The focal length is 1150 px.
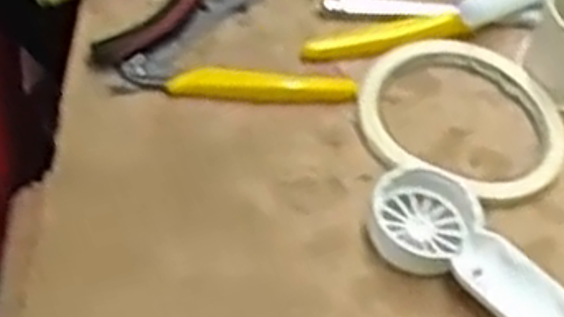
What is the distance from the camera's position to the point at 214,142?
530 millimetres

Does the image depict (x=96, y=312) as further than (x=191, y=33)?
No

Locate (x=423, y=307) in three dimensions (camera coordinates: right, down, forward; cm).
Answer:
(6.2, 6.5, 50.5)

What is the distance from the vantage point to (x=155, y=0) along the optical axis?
0.586 meters

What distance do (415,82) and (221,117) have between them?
0.100 metres

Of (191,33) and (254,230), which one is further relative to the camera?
(191,33)

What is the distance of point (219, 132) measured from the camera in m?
0.535

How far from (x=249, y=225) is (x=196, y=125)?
0.060 metres

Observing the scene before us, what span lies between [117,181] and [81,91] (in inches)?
2.30

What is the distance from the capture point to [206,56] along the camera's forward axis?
0.563 meters

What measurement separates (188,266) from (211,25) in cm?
13.8

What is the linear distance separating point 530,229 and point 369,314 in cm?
8.7

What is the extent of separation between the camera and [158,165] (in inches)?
20.38

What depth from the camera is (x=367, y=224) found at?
0.518 metres

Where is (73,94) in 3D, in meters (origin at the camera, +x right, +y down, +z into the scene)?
(-0.099, -0.030, 0.541)

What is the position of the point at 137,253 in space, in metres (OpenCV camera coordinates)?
(-0.062, 0.041, 0.495)

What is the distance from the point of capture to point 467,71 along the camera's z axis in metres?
0.574

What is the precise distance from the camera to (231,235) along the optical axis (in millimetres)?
507

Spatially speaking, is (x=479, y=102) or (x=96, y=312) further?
(x=479, y=102)

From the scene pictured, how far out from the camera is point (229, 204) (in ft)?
1.685

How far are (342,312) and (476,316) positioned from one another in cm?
5.8
